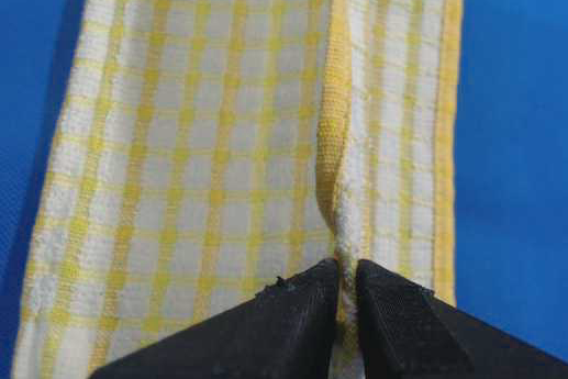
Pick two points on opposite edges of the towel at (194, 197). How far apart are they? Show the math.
Real span ≈ 13.5 cm
Edges: (42, 193), (454, 204)
Apparent span = √((454 - 42)² + (204 - 193)²) = 412 px
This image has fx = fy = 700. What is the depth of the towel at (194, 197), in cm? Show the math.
Depth = focal length × real span / apparent span = 700 × 13.5 / 412 = 22.9 cm
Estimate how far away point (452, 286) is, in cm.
23.7
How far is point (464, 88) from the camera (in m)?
0.268
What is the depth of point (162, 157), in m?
0.227
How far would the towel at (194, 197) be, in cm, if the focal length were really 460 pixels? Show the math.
Depth = focal length × real span / apparent span = 460 × 13.5 / 412 = 15.1 cm
